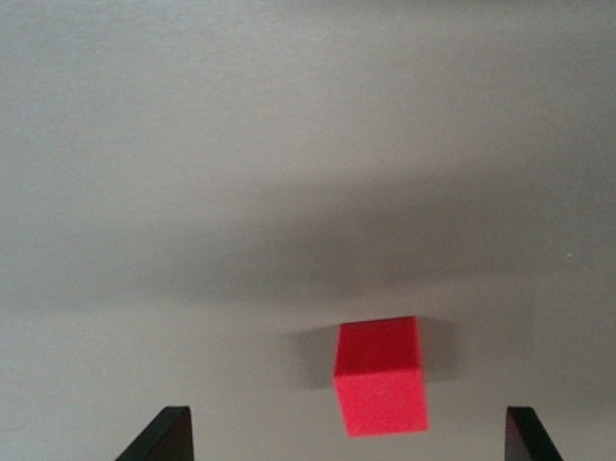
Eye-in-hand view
So how far away from us is the red cube @ column 382, row 377 in this picture (inches)? 8.0 inches
Any idea how wide the red cube @ column 382, row 377 is (inches)? 1.4 inches
